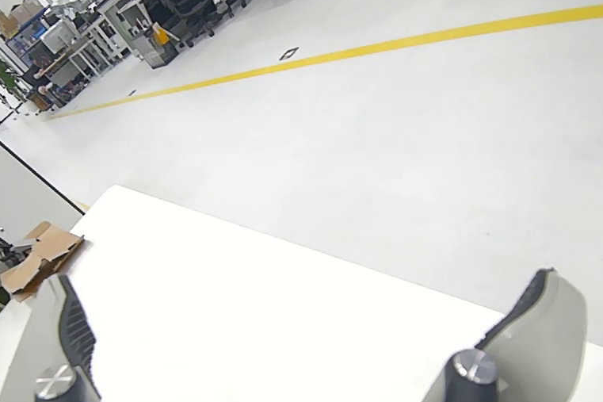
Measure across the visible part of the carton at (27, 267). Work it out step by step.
Physical size ≈ 14.7 cm
Edges: (5, 290), (65, 230)
Apparent size = √((65 - 5)² + (290 - 230)²) = 85 px
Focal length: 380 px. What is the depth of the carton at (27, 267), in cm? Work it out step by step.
Distance = focal length × physical size / apparent size = 380 × 14.7 / 85 = 65.7 cm
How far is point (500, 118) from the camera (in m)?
1.193
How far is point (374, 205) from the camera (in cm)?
124.3
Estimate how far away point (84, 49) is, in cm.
428.1
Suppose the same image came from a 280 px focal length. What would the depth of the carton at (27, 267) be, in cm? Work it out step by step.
Distance = focal length × physical size / apparent size = 280 × 14.7 / 85 = 48.4 cm
